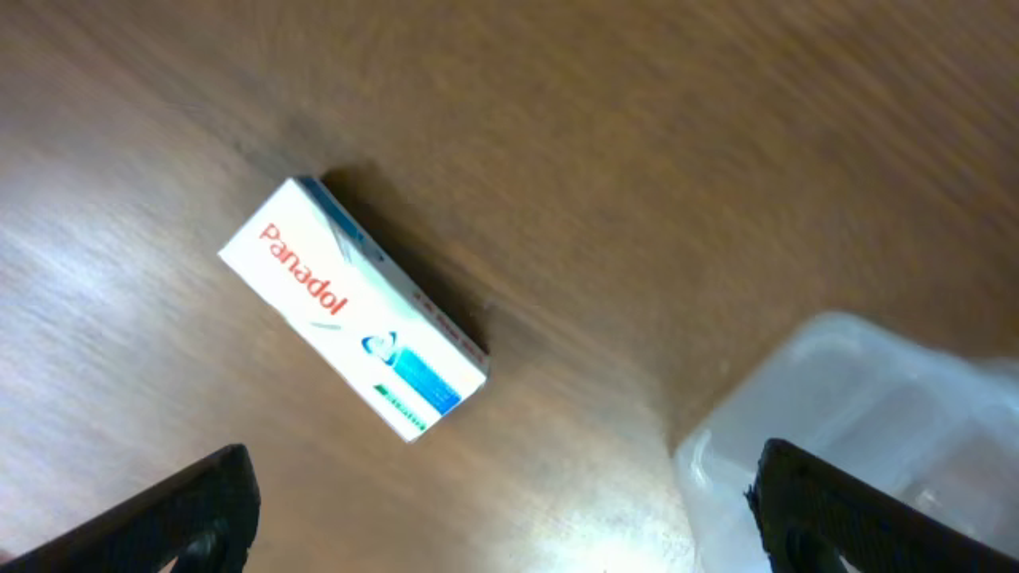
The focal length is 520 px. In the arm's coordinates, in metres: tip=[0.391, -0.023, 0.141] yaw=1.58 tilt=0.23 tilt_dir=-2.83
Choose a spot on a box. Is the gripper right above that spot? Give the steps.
Box: at (303, 253)
Going straight down, the gripper lands at: (531, 282)
Error right in the image ≈ -0.097 m
Error up in the image ≈ 0.017 m
Image right, in the arm's axes = (cos(yaw), sin(yaw)) = (cos(1.58), sin(1.58)) = (-0.009, 1.000)
Image up, in the arm's axes = (-sin(yaw), cos(yaw)) = (-1.000, -0.009)
Move = error right × image right + error up × image up = -0.097 × (-0.009, 1.000) + 0.017 × (-1.000, -0.009) = (-0.016, -0.097) m
Target = tip + move = (0.391, -0.023) + (-0.016, -0.097) = (0.375, -0.120) m
Distance to move = √((-0.016)² + (-0.097)²) = 0.098 m
Lined up (within 0.02 m)? 0.098 ≥ 0.02, so no
